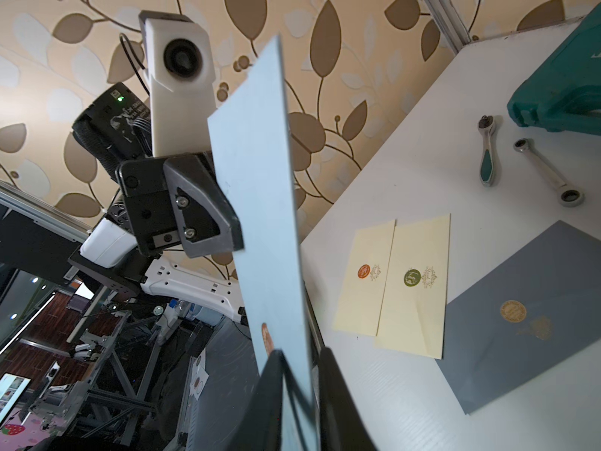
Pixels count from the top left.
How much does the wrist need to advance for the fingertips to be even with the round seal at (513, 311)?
Something like 160 mm.
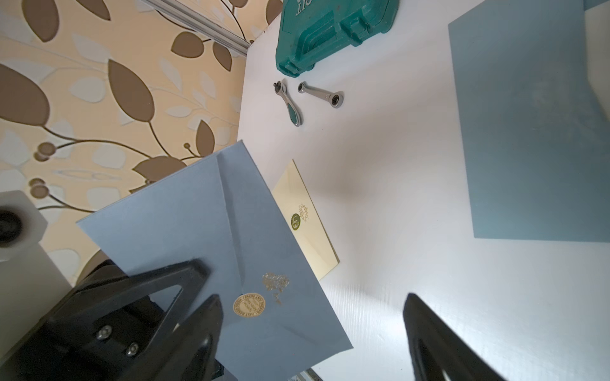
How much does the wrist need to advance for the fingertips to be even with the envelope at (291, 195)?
Something like 318 mm.
